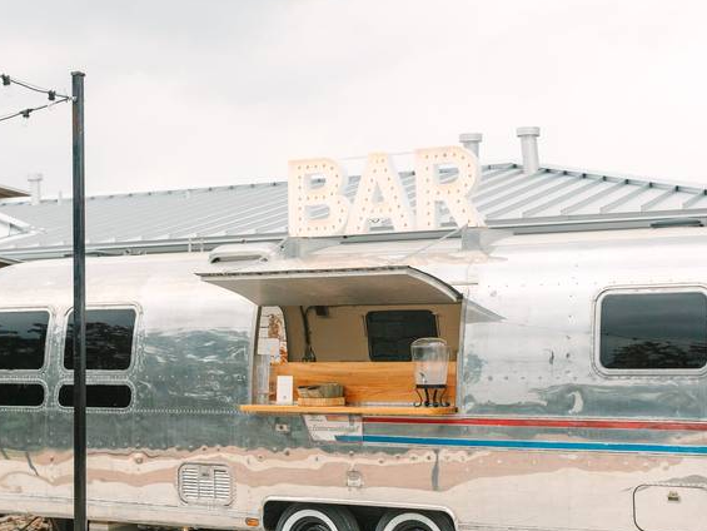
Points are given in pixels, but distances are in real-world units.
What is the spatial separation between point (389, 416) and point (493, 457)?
0.90m

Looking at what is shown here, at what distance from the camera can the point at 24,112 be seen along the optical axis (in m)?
8.63

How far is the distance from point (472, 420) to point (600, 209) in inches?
154

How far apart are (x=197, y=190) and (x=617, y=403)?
12371 millimetres

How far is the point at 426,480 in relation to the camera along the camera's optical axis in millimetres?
8349

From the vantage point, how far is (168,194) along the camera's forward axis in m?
19.1

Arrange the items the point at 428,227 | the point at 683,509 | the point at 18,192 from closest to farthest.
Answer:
1. the point at 683,509
2. the point at 428,227
3. the point at 18,192

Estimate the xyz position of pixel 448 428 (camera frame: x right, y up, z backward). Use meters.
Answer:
(0.72, -1.23, -8.24)

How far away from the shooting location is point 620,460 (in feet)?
24.9

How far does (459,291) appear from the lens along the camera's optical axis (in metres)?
8.47

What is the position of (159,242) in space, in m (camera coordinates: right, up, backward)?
(-2.36, 0.28, -13.56)

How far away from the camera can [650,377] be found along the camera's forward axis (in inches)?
296

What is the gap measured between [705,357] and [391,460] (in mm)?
2559

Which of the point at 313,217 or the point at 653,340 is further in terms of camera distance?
the point at 313,217

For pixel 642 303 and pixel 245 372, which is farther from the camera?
pixel 245 372

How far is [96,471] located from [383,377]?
9.08 ft

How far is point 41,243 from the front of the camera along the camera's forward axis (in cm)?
1493

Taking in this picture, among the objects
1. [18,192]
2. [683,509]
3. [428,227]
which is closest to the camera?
[683,509]

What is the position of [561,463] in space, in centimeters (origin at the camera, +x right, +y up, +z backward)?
(149, -143, -780)

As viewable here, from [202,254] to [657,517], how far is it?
4696 mm

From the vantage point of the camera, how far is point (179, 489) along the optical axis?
946 cm

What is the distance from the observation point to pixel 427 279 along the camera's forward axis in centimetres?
819

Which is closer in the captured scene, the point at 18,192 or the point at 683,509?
the point at 683,509
